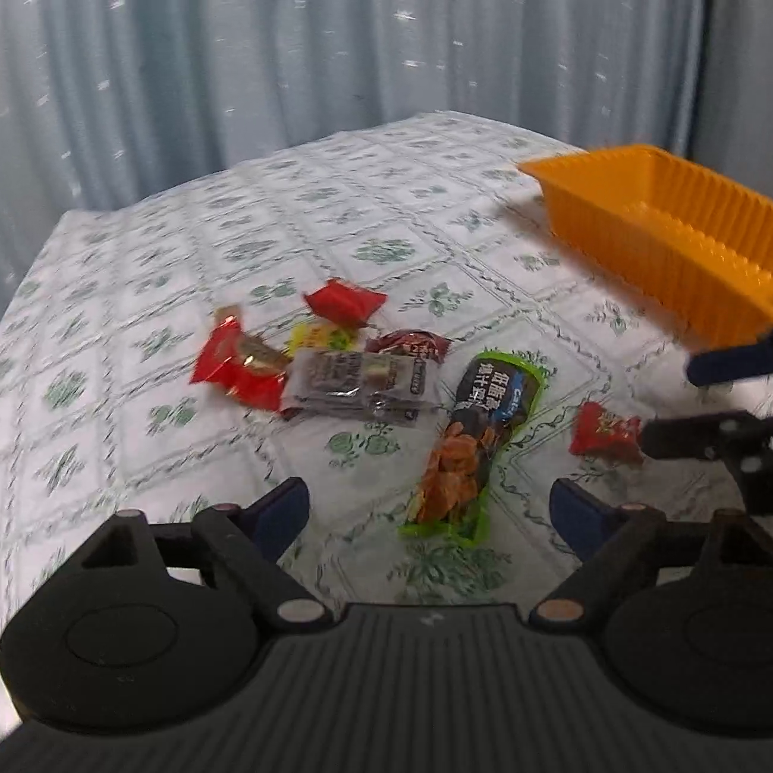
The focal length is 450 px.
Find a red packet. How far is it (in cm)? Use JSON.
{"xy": [341, 301], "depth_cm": 28.9}
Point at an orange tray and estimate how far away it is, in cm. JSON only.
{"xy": [725, 258], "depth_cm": 36.7}
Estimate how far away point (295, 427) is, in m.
0.248
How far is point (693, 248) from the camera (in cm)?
38.3
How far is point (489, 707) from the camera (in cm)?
4.2
